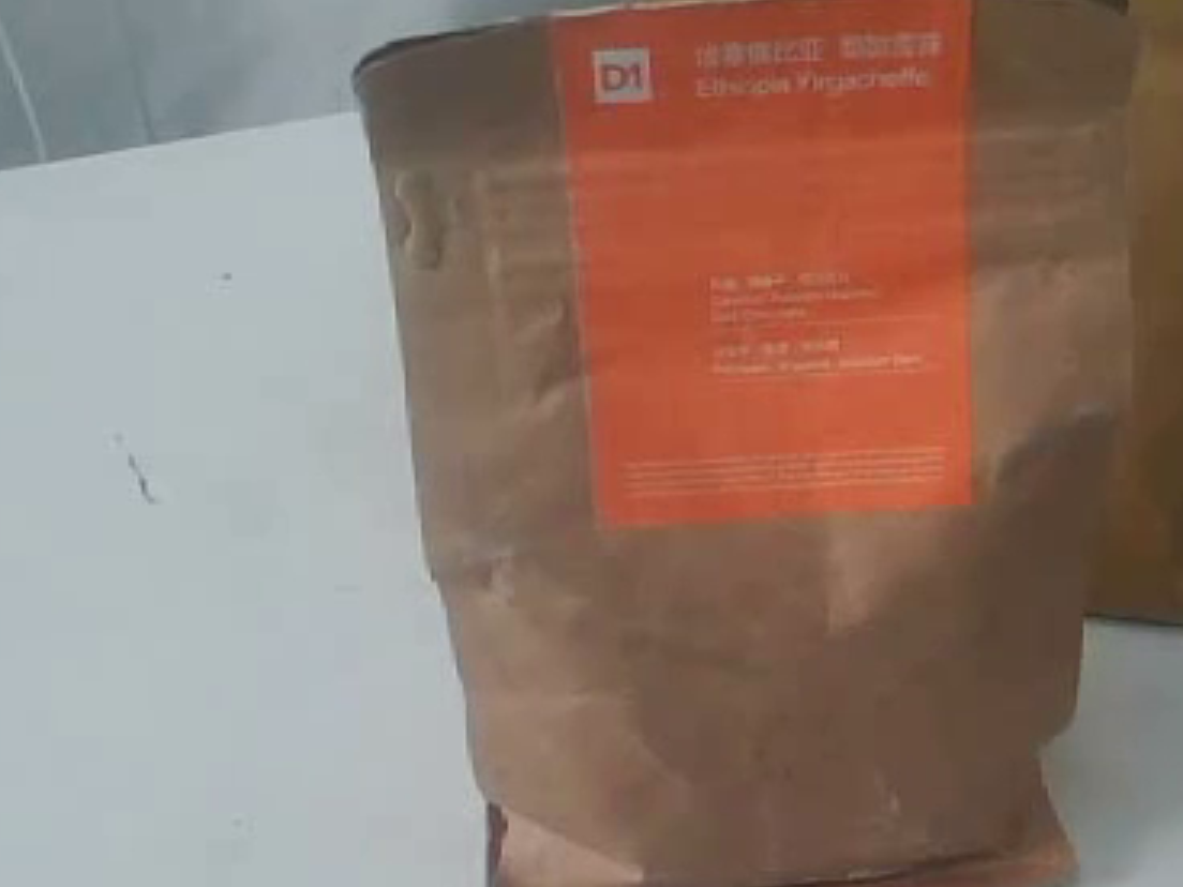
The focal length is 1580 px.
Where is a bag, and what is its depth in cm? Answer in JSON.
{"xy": [760, 277], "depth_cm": 26.6}
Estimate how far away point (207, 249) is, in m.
0.584
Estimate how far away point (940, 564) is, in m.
0.284
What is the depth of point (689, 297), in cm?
26.5
